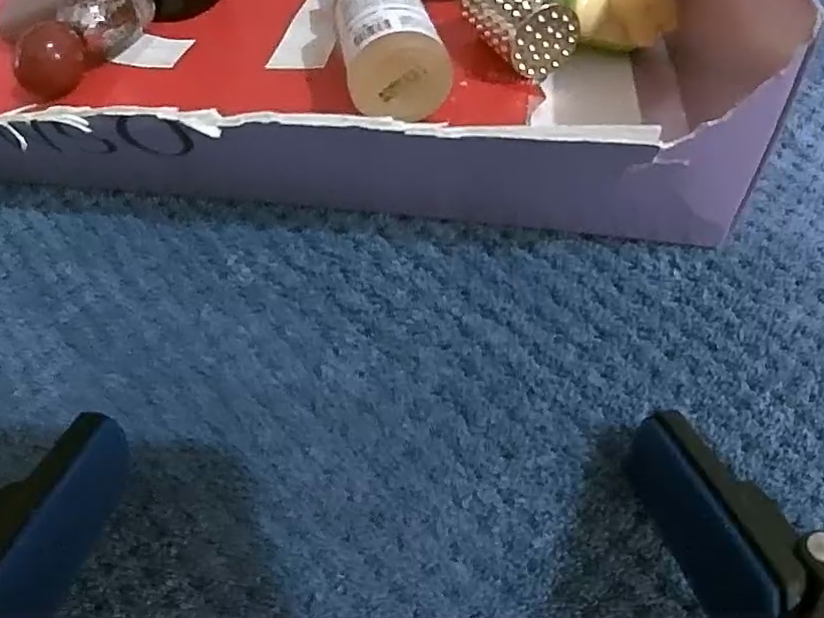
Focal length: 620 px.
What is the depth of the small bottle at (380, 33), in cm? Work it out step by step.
Actual size ≈ 2.5 cm
Edge pixels: (339, 43), (432, 22)
Size in the image = √((432 - 339)² + (43 - 22)²) = 95 px
Distance from the camera = focal length × actual size / size in the image = 620 × 2.5 / 95 = 16.3 cm
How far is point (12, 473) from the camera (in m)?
0.115
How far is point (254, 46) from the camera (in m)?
0.203
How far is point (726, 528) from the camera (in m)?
0.070
